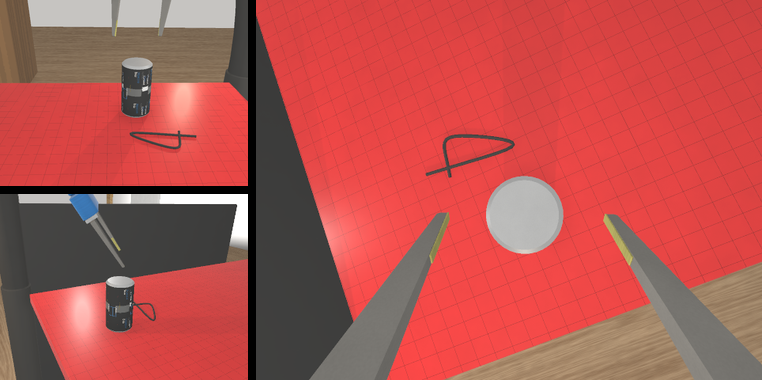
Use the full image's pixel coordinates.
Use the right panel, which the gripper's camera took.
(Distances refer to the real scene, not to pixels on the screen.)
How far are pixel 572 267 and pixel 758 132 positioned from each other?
28.6cm

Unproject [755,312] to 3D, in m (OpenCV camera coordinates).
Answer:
(1.016, 0.504, 0.965)

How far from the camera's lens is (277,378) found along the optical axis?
0.401 meters

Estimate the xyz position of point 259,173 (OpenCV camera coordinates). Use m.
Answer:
(-0.543, -0.037, 0.509)

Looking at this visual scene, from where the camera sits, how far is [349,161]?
35.3cm

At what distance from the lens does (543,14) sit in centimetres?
33.4

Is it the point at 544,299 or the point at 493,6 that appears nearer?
the point at 544,299

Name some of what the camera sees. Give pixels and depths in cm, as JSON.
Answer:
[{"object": "can", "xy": [524, 215], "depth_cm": 19.6}]

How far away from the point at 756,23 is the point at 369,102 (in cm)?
53.8

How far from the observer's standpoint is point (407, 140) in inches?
13.56

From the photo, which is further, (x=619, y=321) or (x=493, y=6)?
(x=619, y=321)

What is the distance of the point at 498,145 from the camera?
328mm

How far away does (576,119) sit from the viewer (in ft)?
1.042

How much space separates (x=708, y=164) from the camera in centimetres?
29.4

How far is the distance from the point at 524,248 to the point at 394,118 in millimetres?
288

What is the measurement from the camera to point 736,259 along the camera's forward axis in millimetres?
283

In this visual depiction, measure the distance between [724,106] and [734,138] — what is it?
4.2cm

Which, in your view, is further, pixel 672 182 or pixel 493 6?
pixel 493 6
